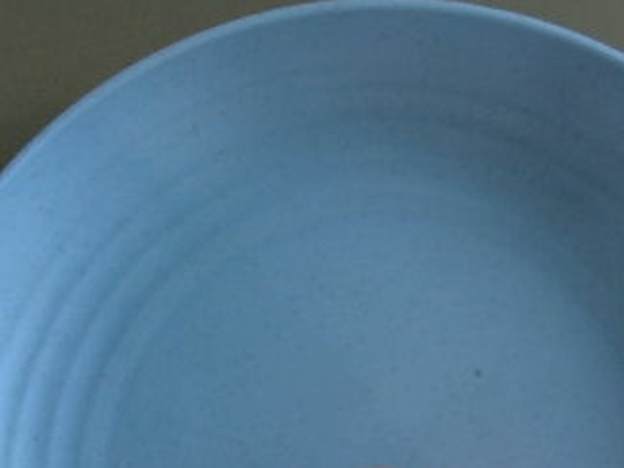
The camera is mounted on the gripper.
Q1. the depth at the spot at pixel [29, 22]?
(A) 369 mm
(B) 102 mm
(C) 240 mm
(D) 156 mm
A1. C

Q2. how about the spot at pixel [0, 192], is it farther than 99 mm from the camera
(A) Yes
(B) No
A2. A

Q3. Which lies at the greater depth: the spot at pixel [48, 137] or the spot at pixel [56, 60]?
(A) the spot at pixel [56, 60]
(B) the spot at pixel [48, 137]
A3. A

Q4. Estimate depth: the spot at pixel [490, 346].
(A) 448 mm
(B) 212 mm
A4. B

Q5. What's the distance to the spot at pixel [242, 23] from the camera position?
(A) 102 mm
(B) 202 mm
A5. B

